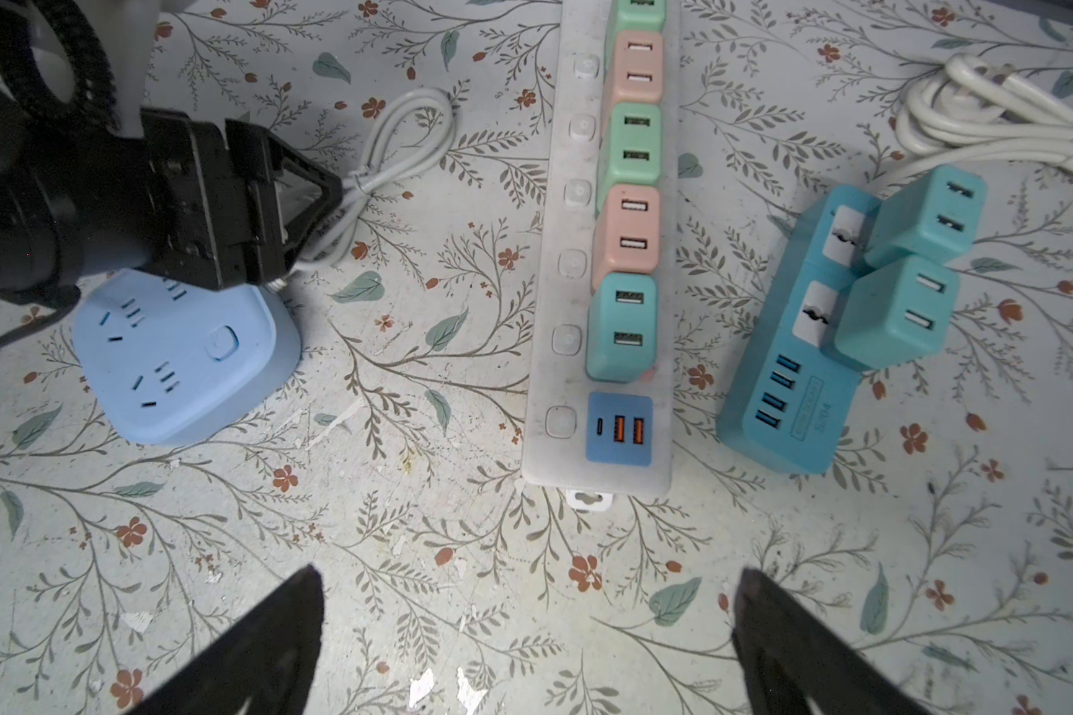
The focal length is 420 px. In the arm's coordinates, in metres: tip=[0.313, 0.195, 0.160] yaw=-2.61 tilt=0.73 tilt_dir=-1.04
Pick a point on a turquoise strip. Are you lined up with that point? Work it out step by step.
Turquoise strip: pixel (788, 377)
Spot straight below the gripper: (526, 519)
Offset right in the picture ≈ 0.141 m
Offset up in the picture ≈ 0.069 m
Picture right, in the arm's axes = (cos(yaw), sin(yaw)) = (cos(-2.61), sin(-2.61)) = (-0.862, -0.507)
Picture up, in the arm's axes = (-sin(yaw), cos(yaw)) = (0.507, -0.862)
Move = offset right * picture right + offset up * picture up = 0.141 * (-0.862, -0.507) + 0.069 * (0.507, -0.862) = (-0.087, -0.131) m
Goal = tip + move = (0.313, 0.195) + (-0.087, -0.131) = (0.226, 0.064) m
Length of the move = sqrt((-0.087)^2 + (-0.131)^2) = 0.157 m
Lined up (within 0.02 m)? 0.157 >= 0.02, so no
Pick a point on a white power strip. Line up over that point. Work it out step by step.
White power strip: pixel (556, 281)
Spot straight below the gripper: (526, 519)
Offset right in the picture ≈ 0.017 m
Offset up in the picture ≈ 0.122 m
Picture right, in the arm's axes = (cos(yaw), sin(yaw)) = (cos(-2.61), sin(-2.61)) = (-0.862, -0.507)
Picture up, in the arm's axes = (-sin(yaw), cos(yaw)) = (0.507, -0.862)
Move = offset right * picture right + offset up * picture up = 0.017 * (-0.862, -0.507) + 0.122 * (0.507, -0.862) = (0.047, -0.114) m
Goal = tip + move = (0.313, 0.195) + (0.047, -0.114) = (0.360, 0.081) m
Length of the move = sqrt(0.047^2 + (-0.114)^2) = 0.123 m
Lined up before moving (within 0.02 m)? 0.123 >= 0.02, so no
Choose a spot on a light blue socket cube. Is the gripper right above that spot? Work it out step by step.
Light blue socket cube: pixel (182, 359)
Spot straight below the gripper: (526, 519)
Offset right in the picture ≈ -0.186 m
Offset up in the picture ≈ 0.082 m
Picture right, in the arm's axes = (cos(yaw), sin(yaw)) = (cos(-2.61), sin(-2.61)) = (-0.862, -0.507)
Picture up, in the arm's axes = (-sin(yaw), cos(yaw)) = (0.507, -0.862)
Move = offset right * picture right + offset up * picture up = -0.186 * (-0.862, -0.507) + 0.082 * (0.507, -0.862) = (0.202, 0.024) m
Goal = tip + move = (0.313, 0.195) + (0.202, 0.024) = (0.515, 0.219) m
Length of the move = sqrt(0.202^2 + 0.024^2) = 0.203 m
Lined up (within 0.02 m)? 0.203 >= 0.02, so no
